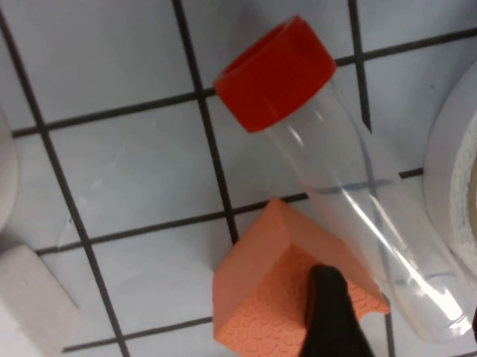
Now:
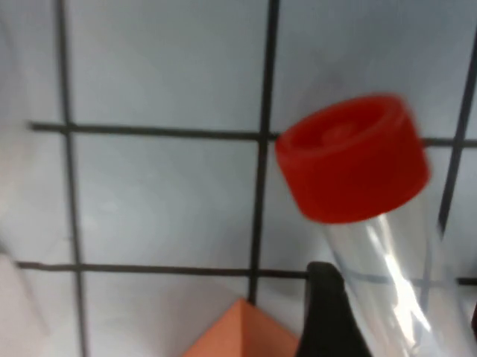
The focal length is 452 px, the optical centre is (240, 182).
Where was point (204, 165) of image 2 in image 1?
[160, 130]
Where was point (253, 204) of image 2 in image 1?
[210, 152]
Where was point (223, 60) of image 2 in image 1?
[148, 40]
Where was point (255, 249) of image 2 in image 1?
[223, 189]
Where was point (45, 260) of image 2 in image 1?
[60, 242]
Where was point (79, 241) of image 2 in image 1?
[79, 220]
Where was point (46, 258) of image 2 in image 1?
[57, 241]
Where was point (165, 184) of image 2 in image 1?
[133, 154]
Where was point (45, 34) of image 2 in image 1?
[3, 59]
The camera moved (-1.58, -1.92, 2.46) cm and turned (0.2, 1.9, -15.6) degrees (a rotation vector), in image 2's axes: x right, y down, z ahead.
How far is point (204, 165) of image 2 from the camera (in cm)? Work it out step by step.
Same point in image 1: (160, 130)
Lens distortion: small
Without the rotation = (160, 130) rotated by (-0.2, -1.9, 15.6) degrees = (162, 110)
Parallax in y = 110 - 165 = -55 px
Pixels from centre = 110 - 182 = -72 px
Depth = (focal length · move down - pixels from centre · move ahead) / parallax = (452 · (-1.92) - (-72) · 2.46) / (-55) = (-867.84 - (-177.12)) / (-55) = -690.72 / (-55) = 12.6 cm
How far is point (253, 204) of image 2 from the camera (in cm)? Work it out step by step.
Same point in image 1: (210, 152)
Lens distortion: small
Without the rotation = (210, 152) rotated by (-0.2, -1.9, 15.6) degrees = (204, 144)
Parallax in y = 144 - 204 = -60 px
Pixels from centre = 144 - 182 = -38 px
Depth = (focal length · move down - pixels from centre · move ahead) / parallax = (452 · (-1.92) - (-38) · 2.46) / (-60) = (-867.84 - (-93.48)) / (-60) = -774.36 / (-60) = 12.9 cm
